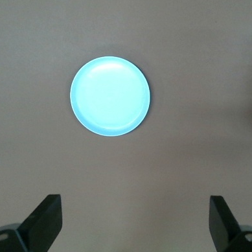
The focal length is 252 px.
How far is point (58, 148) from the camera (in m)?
0.621
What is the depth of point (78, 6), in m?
0.566
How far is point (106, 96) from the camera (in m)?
0.595
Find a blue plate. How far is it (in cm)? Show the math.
Pixel: (110, 96)
Edges: (70, 96), (150, 96)
Size in the image = 150 - 70 = 80 px
Actual size ≈ 18.8 cm
Depth = focal length × actual size / size in the image = 252 × 18.8 / 80 = 59.2 cm
